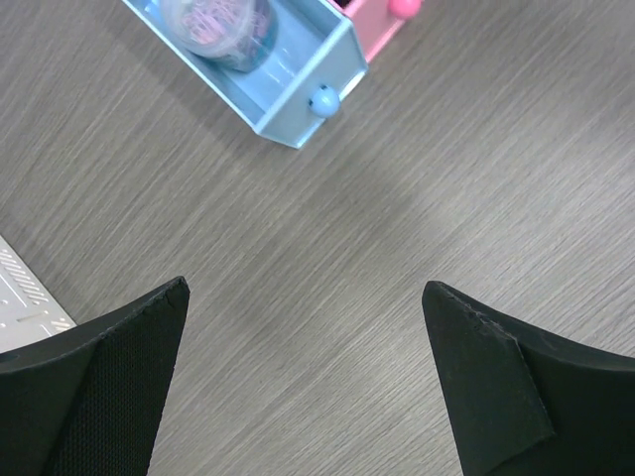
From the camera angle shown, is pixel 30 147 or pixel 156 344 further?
pixel 30 147

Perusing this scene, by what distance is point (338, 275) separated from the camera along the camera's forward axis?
28.0cm

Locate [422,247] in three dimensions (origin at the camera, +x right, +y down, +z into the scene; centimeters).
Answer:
(7.1, 0.5, 26.7)

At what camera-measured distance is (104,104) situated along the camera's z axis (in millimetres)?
310

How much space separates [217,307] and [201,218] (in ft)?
0.23

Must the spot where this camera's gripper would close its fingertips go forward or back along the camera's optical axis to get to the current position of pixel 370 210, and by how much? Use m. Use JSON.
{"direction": "forward", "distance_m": 0.123}

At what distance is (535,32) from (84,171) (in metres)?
0.35

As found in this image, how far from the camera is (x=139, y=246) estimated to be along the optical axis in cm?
31.2

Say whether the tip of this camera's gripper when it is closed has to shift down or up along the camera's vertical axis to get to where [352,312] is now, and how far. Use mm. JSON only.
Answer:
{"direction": "down", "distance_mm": 34}

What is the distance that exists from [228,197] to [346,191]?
0.09 metres

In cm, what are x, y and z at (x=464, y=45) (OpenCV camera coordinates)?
(9.6, -12.8, 25.3)

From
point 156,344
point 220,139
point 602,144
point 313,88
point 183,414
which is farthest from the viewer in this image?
point 183,414

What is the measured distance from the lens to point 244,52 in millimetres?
247

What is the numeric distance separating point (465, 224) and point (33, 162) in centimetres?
35.2

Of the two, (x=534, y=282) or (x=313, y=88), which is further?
(x=534, y=282)

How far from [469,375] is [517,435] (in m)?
0.03

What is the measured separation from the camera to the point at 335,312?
0.928 feet

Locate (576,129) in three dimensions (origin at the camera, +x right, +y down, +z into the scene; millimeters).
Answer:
(163, -70, 243)

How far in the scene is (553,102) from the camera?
0.24 metres

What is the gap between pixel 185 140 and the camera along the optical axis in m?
0.30

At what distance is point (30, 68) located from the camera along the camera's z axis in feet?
1.05

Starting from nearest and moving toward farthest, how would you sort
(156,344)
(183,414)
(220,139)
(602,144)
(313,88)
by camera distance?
(156,344)
(313,88)
(602,144)
(220,139)
(183,414)

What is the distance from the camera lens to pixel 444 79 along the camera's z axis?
0.842 feet

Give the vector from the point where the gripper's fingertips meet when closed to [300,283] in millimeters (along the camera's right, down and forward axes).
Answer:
(-10, 13, 137)

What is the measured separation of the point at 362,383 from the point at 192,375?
5.33 inches

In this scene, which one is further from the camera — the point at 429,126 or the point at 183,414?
the point at 183,414

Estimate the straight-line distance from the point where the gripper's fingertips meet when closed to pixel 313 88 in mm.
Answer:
126
